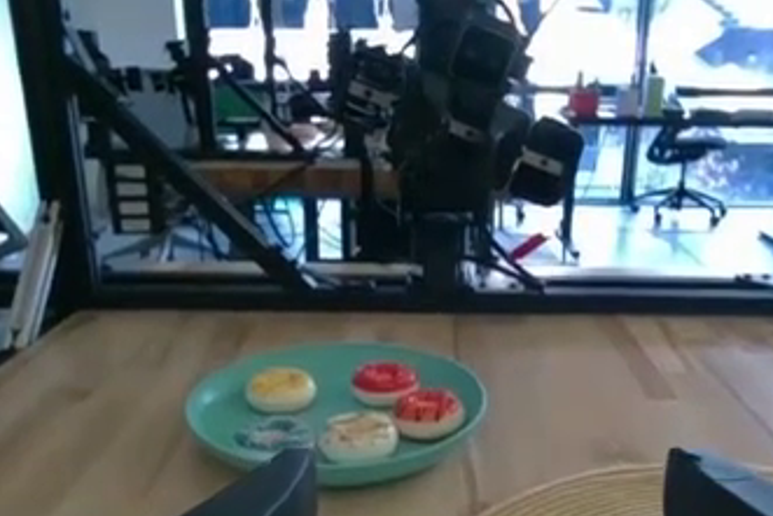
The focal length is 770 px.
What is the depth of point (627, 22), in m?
3.59
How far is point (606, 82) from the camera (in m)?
3.68
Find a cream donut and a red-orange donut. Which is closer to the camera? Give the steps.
Cream donut: at (358, 437), depth ≈ 46.0 cm
Red-orange donut: at (384, 379), depth ≈ 53.8 cm
Depths: 46.0 < 53.8
Closer: cream donut
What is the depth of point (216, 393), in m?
0.52
